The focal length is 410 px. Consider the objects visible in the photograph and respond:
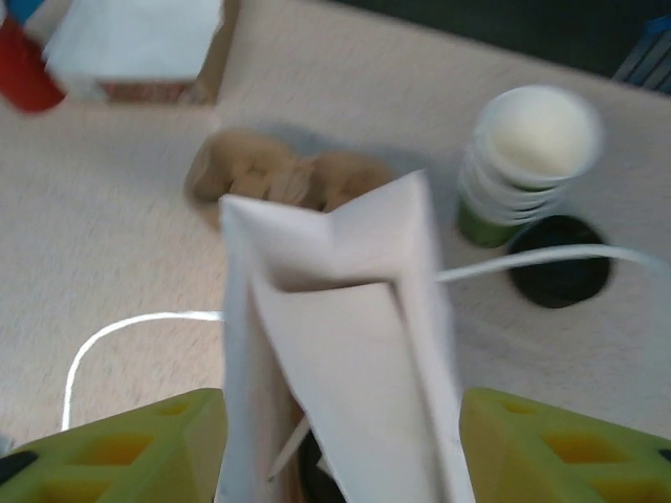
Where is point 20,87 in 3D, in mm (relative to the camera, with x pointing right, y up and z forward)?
(-427, 227, 548)

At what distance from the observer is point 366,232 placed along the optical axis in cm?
24.3

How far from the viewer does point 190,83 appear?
52.6cm

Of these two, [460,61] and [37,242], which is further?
[460,61]

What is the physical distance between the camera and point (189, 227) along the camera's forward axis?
1.668ft

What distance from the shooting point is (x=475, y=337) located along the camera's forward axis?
43.7 centimetres

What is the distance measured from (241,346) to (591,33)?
56.1 centimetres

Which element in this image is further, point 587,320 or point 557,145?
point 587,320

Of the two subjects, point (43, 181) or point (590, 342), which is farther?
point (43, 181)

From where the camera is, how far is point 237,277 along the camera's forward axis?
212 mm

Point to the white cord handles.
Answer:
(566, 253)

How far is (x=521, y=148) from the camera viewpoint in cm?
31.9

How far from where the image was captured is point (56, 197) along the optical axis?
540 mm

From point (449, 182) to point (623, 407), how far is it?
298mm

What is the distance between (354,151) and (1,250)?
1.537 feet

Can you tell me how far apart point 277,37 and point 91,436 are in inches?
25.59

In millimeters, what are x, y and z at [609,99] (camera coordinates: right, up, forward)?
(354, 204, 528)

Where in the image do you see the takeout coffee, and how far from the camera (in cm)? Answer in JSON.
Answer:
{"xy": [306, 477], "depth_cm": 29.7}

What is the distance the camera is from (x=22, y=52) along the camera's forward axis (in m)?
0.522
